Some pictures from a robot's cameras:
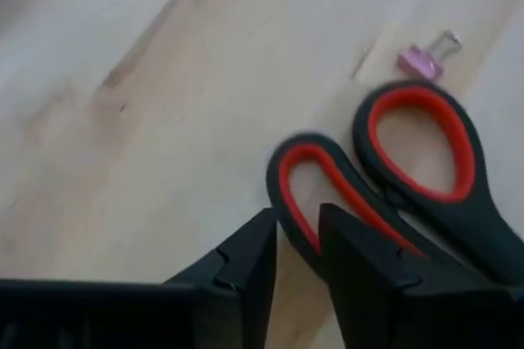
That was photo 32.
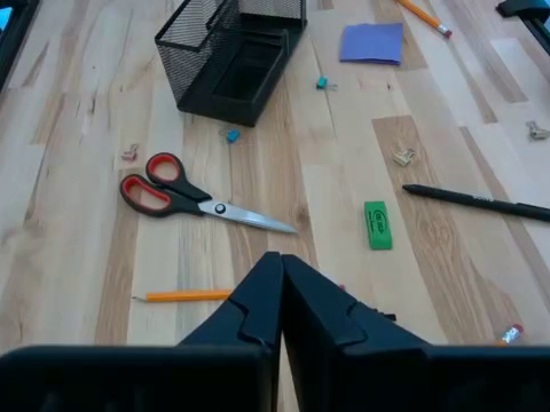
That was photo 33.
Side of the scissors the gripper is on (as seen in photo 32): left
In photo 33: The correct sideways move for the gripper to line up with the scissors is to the left.
